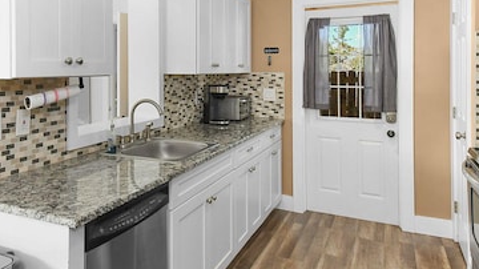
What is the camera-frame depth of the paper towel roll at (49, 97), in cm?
201.2
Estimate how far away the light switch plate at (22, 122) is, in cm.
196.8
